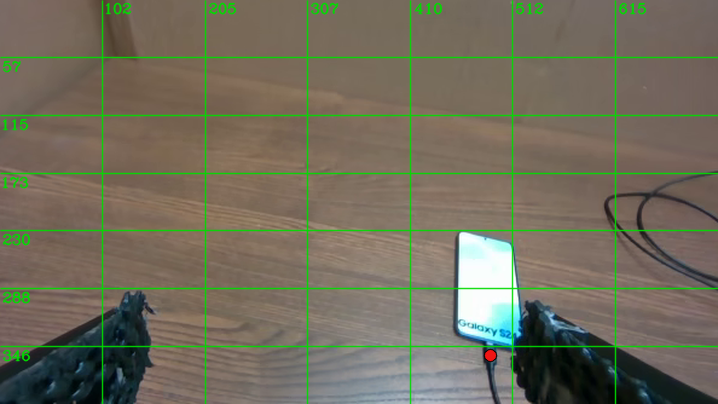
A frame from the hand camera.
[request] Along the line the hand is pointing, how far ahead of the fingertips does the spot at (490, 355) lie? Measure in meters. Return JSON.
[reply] {"answer_m": 0.224}
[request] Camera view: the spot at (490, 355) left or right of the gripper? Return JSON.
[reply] {"answer": "right"}
